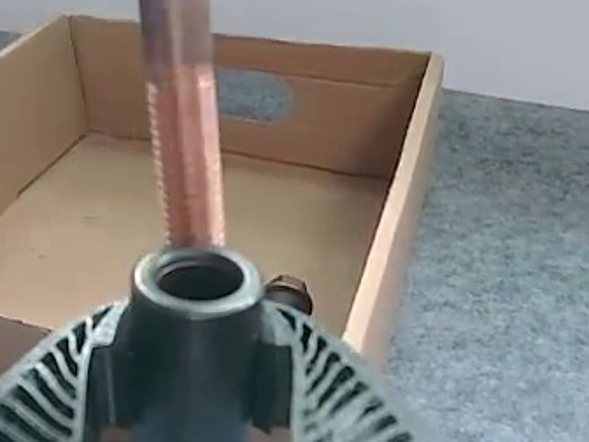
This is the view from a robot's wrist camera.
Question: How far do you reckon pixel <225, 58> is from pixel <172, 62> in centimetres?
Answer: 27.9

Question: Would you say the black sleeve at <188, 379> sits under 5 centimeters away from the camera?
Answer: Nope

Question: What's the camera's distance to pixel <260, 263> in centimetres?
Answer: 32.9

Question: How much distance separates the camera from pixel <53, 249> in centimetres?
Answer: 33.4

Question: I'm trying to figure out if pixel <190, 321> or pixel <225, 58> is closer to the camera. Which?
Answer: pixel <190, 321>

